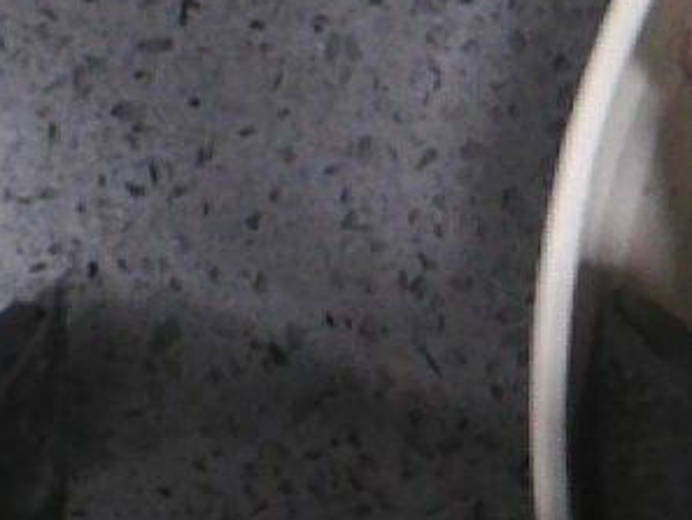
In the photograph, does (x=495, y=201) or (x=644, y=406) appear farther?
(x=495, y=201)

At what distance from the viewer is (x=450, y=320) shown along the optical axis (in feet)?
0.45

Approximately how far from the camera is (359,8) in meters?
0.13

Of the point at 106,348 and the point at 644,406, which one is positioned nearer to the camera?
the point at 644,406

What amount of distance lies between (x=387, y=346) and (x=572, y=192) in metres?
0.03

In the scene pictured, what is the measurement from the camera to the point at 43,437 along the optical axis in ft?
0.36

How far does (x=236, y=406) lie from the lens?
131mm

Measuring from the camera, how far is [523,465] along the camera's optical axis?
139 millimetres

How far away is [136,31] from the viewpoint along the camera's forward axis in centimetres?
12.7

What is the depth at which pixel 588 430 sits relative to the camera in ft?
0.38

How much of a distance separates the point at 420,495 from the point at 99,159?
0.174ft

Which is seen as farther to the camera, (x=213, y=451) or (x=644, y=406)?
(x=213, y=451)

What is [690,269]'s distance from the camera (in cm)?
13.8

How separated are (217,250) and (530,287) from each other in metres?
0.04

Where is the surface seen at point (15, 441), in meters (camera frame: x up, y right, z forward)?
(-0.015, -0.029, 0.101)

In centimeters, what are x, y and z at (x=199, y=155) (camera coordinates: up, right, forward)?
(1.2, -1.7, 12.9)

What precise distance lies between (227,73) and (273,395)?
0.121 feet

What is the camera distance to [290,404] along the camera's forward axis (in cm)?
13.3

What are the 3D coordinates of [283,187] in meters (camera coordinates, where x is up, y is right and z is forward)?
(0.008, -0.007, 0.132)
